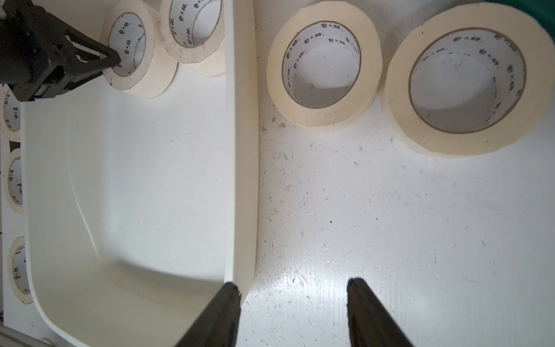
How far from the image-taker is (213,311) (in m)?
0.076

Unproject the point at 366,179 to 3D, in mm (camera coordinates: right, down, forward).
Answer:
(98, 6, 228)

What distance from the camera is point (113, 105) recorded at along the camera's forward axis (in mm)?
364

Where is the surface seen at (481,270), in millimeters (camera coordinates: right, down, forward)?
(194, 86, 192)

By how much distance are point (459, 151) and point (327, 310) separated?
0.204 meters

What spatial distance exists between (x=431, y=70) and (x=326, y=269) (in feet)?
0.741

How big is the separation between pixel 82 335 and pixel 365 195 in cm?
37.5

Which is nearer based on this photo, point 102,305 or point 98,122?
point 102,305

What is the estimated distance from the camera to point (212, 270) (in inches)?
11.72

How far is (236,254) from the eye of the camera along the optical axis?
0.187m

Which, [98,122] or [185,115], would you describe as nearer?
[185,115]

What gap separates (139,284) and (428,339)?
39.4 centimetres

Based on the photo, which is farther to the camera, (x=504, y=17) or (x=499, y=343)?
(x=499, y=343)

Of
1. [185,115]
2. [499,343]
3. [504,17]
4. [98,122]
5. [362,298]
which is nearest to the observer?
[362,298]

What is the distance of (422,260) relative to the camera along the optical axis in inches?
8.26

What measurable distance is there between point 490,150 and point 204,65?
0.298 metres

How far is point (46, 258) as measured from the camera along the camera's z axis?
1.061ft

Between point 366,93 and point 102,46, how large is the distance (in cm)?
35.3

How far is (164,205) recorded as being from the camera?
32.6 centimetres

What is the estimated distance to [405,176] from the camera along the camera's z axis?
21.5 centimetres

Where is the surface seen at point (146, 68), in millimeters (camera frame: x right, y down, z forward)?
(-172, -129, 291)

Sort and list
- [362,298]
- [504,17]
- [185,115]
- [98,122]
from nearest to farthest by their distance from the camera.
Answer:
[362,298] → [504,17] → [185,115] → [98,122]

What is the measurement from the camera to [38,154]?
1.069ft
